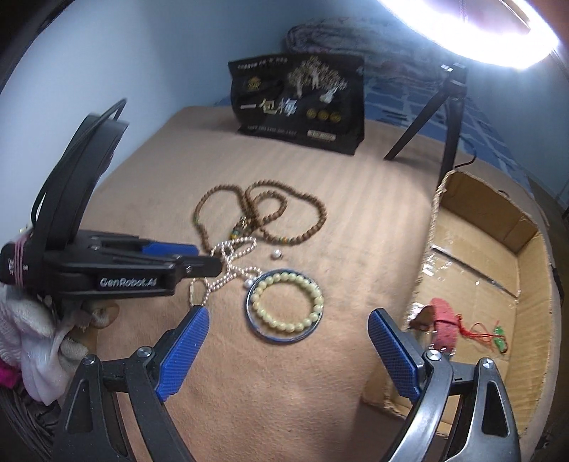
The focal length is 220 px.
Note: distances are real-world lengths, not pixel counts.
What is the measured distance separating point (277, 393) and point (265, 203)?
0.687 ft

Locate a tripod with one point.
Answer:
[453, 125]

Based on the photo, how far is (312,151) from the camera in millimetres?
324

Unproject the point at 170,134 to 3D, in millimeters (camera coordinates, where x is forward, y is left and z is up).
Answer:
(436, 289, 279)

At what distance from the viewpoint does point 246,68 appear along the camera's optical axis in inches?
10.88

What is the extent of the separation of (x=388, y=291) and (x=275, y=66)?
358 millimetres

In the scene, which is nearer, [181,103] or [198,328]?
[198,328]

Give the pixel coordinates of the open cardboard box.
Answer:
[533, 256]

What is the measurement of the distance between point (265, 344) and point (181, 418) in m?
0.112

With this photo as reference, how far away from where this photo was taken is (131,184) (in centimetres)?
33.9

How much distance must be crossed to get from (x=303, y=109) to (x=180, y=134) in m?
0.309

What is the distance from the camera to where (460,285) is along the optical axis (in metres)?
0.172

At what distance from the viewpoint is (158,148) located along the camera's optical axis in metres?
0.406

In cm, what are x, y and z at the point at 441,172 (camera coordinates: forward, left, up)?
(22.0, -20.3, 9.7)

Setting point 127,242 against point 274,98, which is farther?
point 274,98

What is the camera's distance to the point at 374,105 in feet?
1.563

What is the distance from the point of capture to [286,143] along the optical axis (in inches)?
13.62

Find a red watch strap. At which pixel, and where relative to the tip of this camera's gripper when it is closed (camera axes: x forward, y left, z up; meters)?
[444,320], offset (-0.023, -0.099, -0.010)

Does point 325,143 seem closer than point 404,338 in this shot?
No

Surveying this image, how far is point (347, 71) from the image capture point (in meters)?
0.225

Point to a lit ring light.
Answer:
(498, 46)

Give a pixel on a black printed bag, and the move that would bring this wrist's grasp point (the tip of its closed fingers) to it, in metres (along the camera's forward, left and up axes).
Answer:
(298, 103), offset (0.167, -0.019, 0.267)
